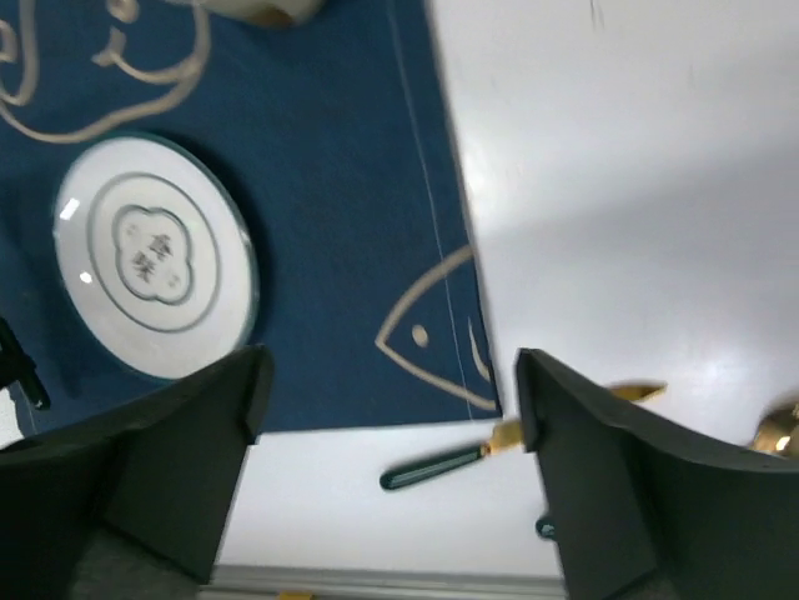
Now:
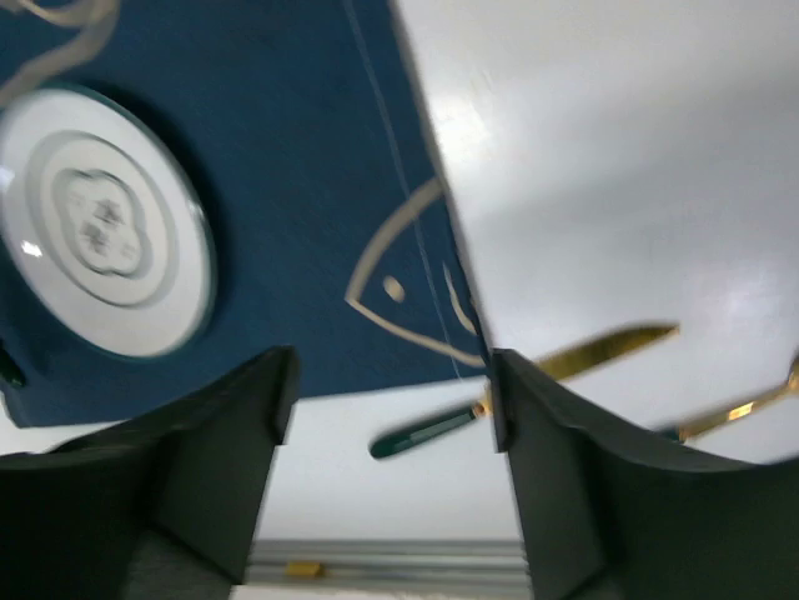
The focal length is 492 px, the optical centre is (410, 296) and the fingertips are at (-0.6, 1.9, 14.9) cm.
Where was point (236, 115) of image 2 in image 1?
[295, 175]
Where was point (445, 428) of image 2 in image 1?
[454, 464]
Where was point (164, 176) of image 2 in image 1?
[219, 217]
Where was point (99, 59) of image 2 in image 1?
[174, 114]
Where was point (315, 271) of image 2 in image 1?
[349, 314]
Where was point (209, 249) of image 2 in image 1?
[254, 286]
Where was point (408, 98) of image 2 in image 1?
[451, 176]
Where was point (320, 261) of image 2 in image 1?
[355, 306]
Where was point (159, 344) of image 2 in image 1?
[191, 368]
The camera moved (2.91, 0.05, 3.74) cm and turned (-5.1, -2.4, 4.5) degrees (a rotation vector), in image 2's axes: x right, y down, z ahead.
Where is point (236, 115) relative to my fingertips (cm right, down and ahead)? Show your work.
In image 1: (295, 175)
Lens distortion: small
Corrected for the turn = (295, 175) rotated by (5.1, 2.4, -4.5) degrees = (303, 138)
Shift in x = 303 − 236 = 67 px
Pixels from centre = 303 − 410 = -107 px
Depth = (focal length × move right − pixels from centre × move ahead) ÷ shift = (492 × 2.91 − (-107) × 3.74) ÷ 67 = (1431.72 − (-400.18)) ÷ 67 = 1831.9 ÷ 67 = 27.3 cm
Right of the camera ≈ -9.8 cm
Down from the camera ≈ -10.1 cm
Offset = (right, down, depth) − fingertips = (-9.8, -10.1, 27.3) − (-0.6, 1.9, 14.9) = (-9.2, -12.0, 12.4) cm
Between the fingers? no
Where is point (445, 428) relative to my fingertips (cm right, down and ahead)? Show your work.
In image 1: (454, 464)
Lens distortion: small
Corrected for the turn = (454, 464) rotated by (5.1, 2.4, -4.5) degrees = (485, 413)
Shift in x = 485 − 445 = 40 px
Pixels from centre = 485 − 410 = 75 px
Depth = (focal length × move right − pixels from centre × move ahead) ÷ shift = (492 × 2.91 − 75 × 3.74) ÷ 40 = (1431.72 − 280.5) ÷ 40 = 1151.22 ÷ 40 = 28.8 cm
Right of the camera = (x − centre x) × depth ÷ focal length = (445 − 410) × 28.8 ÷ 492 = 2.0 cm
Down from the camera = (y − centre y) × depth ÷ focal length = (428 − 296) × 28.8 ÷ 492 = 7.7 cm
Offset = (right, down, depth) − fingertips = (2.0, 7.7, 28.8) − (-0.6, 1.9, 14.9) = (2.6, 5.8, 13.9) cm
Between the fingers? no
